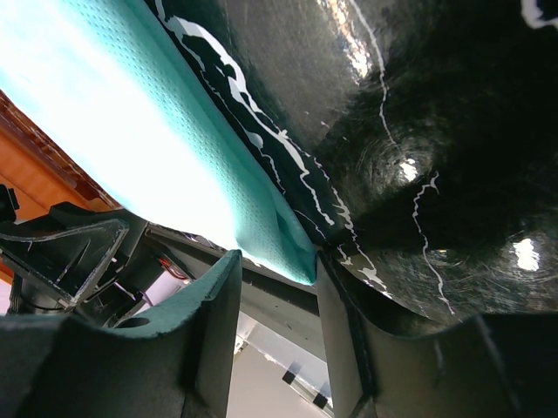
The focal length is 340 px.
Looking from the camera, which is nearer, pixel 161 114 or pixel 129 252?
pixel 161 114

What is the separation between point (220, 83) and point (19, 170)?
1.679ft

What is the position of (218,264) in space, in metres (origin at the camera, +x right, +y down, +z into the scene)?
(-0.024, 0.019, 0.126)

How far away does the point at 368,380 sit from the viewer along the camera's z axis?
65 millimetres

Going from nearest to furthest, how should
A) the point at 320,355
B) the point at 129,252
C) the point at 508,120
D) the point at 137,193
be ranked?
the point at 508,120
the point at 137,193
the point at 320,355
the point at 129,252

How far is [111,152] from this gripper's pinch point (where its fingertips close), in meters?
0.113

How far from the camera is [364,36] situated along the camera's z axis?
6.2cm

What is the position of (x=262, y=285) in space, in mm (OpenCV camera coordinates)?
(-16, 60, 282)

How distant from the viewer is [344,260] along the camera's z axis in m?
0.141

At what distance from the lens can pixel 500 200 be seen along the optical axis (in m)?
0.070

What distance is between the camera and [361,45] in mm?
63

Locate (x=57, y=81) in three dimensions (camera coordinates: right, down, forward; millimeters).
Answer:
(-98, -58, 148)

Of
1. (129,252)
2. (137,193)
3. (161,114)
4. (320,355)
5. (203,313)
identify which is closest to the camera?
(203,313)

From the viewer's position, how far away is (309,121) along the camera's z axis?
3.49 inches

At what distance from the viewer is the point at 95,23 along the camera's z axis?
94 mm

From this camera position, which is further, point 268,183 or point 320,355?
point 320,355

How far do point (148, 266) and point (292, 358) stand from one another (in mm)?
265

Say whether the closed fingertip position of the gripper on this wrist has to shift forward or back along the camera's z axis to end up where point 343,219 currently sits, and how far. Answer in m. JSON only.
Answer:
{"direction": "back", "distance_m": 0.034}

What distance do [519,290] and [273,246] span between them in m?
0.081

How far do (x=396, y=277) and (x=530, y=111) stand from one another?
81 mm

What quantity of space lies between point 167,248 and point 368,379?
44.5 centimetres

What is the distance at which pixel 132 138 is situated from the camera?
0.147 meters

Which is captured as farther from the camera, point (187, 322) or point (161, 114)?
point (161, 114)

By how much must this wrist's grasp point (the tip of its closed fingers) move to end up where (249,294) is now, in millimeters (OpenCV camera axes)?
(-30, 61, 187)

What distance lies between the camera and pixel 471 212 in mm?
77

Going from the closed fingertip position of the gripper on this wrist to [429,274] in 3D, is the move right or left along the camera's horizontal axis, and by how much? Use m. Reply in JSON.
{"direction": "right", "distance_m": 0.049}

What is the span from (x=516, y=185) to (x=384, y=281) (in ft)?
0.244
